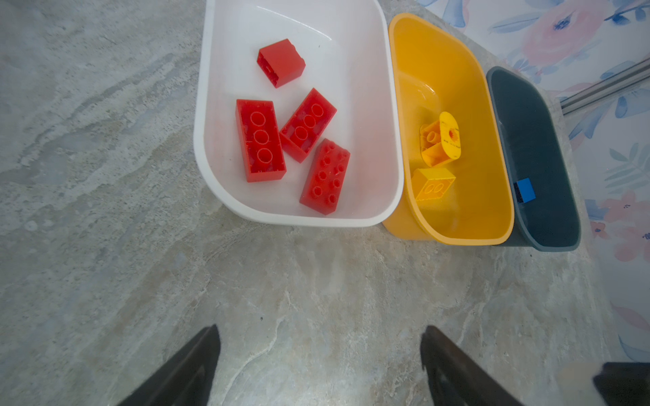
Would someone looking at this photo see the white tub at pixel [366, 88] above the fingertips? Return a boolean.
True
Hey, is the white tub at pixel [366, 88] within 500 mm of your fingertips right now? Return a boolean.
True
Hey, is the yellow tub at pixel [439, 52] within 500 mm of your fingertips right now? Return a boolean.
True
